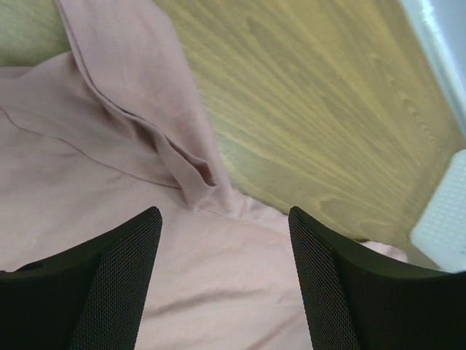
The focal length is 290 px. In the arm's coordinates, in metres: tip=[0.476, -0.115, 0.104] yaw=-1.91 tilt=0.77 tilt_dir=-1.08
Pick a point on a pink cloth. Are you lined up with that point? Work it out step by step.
Pink cloth: pixel (107, 138)
Where the gripper would land if lowered straight down: (163, 166)
Error right in the image ≈ -0.037 m
Error up in the image ≈ 0.026 m
Image right, in the arm's axes = (cos(yaw), sin(yaw)) = (cos(-1.91), sin(-1.91)) = (-0.333, -0.943)
Image up, in the arm's axes = (-sin(yaw), cos(yaw)) = (0.943, -0.333)
Move = error right · image right + error up · image up = -0.037 · (-0.333, -0.943) + 0.026 · (0.943, -0.333) = (0.037, 0.026) m
Target = tip + move = (0.476, -0.115) + (0.037, 0.026) = (0.513, -0.089) m
Distance to move = √(0.037² + 0.026²) = 0.045 m
Lined up (within 0.02 m)? 0.045 ≥ 0.02, so no
